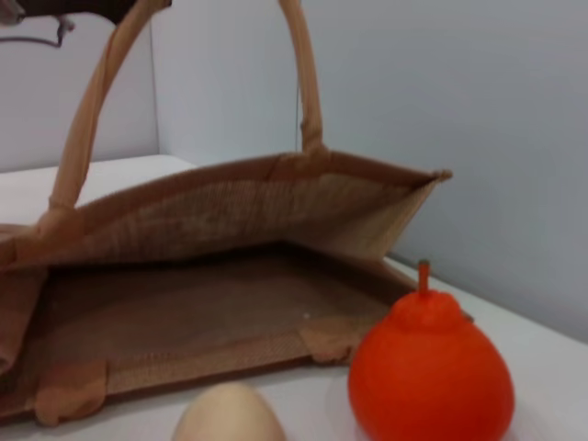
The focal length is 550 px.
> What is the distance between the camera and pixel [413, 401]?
10 in
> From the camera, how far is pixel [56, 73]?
32 in
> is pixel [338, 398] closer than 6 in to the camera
no
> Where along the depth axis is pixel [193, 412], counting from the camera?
10 in
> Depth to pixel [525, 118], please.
17 in
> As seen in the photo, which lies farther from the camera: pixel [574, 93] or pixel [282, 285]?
pixel [282, 285]
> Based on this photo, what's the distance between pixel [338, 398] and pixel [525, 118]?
10 in
